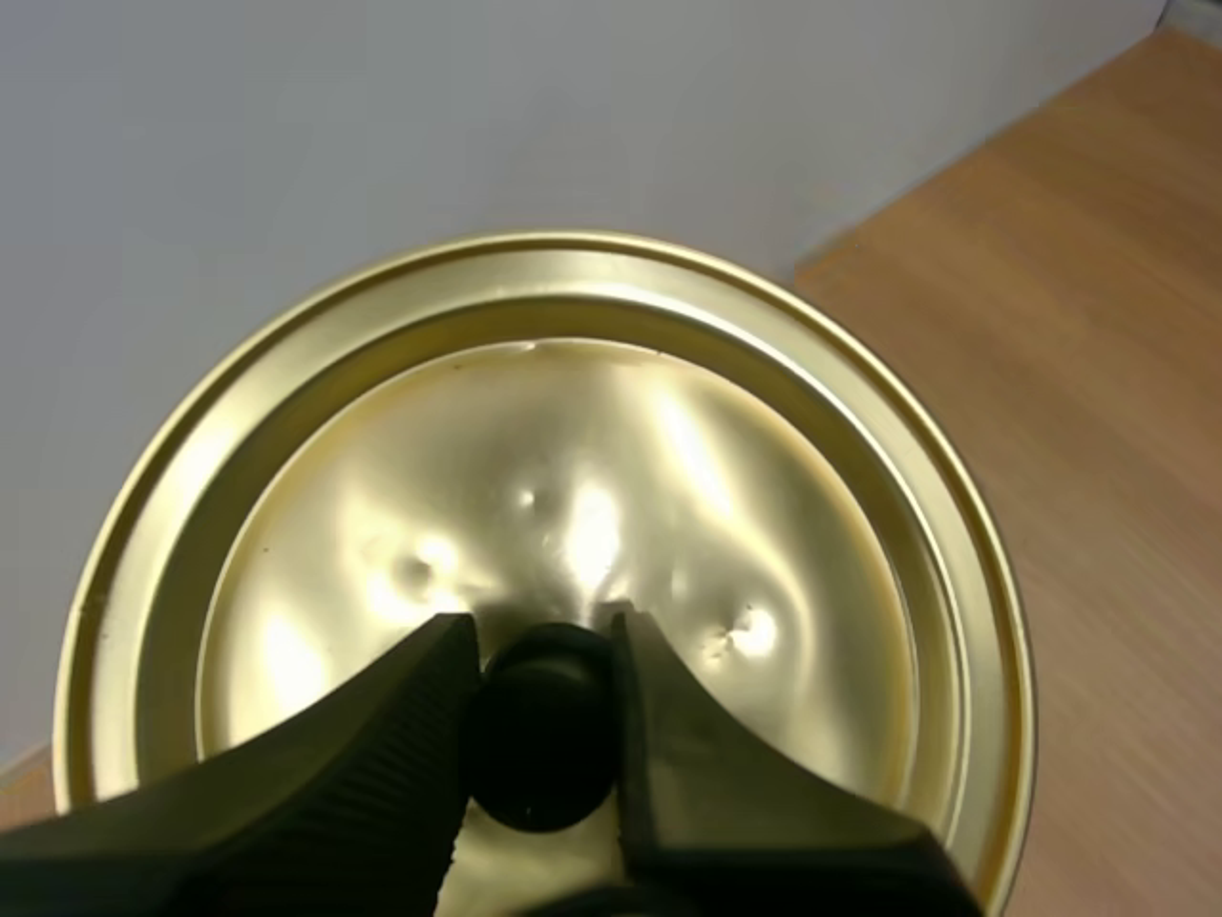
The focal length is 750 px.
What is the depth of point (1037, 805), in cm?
37.1
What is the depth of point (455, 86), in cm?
31.1
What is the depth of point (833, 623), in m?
0.144
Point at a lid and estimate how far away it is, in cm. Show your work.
Location: (520, 430)
Endpoints: (120, 497), (1017, 596)
Apparent size = √((1017 − 120)² + (596 − 497)²) = 902 px
Physical size ≈ 16.6 cm
Depth = focal length × physical size / apparent size = 750 × 16.6 / 902 = 13.8 cm
